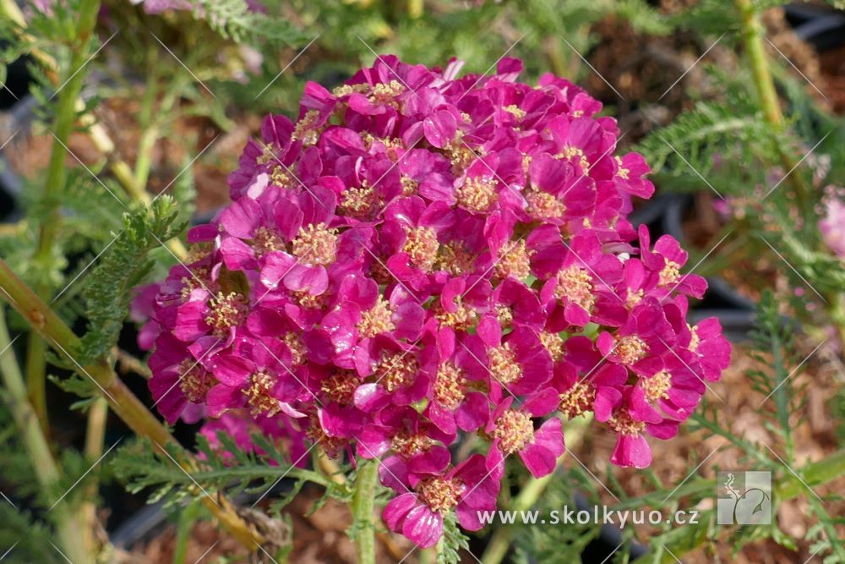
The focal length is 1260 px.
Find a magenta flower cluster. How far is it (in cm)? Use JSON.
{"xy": [432, 289], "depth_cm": 14.6}
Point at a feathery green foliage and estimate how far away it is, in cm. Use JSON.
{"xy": [214, 471], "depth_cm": 16.2}
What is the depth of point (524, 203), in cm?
15.0
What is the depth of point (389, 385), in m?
0.142
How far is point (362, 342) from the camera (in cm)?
14.3
